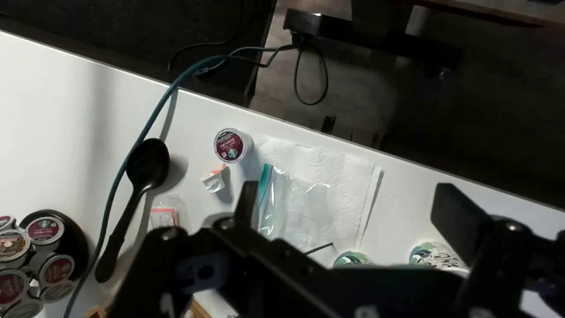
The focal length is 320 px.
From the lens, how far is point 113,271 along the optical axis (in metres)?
0.552

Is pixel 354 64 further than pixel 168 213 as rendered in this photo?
Yes

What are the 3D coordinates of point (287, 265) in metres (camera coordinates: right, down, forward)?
(0.001, 0.028, 0.087)

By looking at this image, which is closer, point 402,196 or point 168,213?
point 402,196

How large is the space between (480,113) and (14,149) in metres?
1.361

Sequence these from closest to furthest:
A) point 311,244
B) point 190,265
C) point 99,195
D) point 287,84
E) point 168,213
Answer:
point 190,265 → point 311,244 → point 168,213 → point 99,195 → point 287,84

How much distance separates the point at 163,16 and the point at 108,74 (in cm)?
105.5

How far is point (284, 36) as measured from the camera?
4.323 feet

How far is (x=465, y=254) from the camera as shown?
13.2 cm

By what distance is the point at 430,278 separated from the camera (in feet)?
0.300

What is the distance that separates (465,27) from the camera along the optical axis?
1.161m

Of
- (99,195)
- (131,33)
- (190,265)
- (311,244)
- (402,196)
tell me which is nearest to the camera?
(190,265)

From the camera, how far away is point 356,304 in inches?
2.80

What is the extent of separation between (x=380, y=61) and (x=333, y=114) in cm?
26.9

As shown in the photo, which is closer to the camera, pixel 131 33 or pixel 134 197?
pixel 134 197

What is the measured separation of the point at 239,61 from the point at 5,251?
1091mm

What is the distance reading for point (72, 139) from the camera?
561 mm

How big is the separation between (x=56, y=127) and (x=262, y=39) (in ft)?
3.104

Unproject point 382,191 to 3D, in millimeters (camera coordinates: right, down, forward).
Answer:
(139, 45, 462)

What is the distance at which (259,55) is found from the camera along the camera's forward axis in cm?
135.4

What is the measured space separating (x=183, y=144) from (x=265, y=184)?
0.150 meters

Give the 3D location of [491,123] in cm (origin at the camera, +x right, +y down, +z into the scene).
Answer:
(75.6, -13.7, 118.7)

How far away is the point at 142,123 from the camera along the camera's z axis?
0.526m
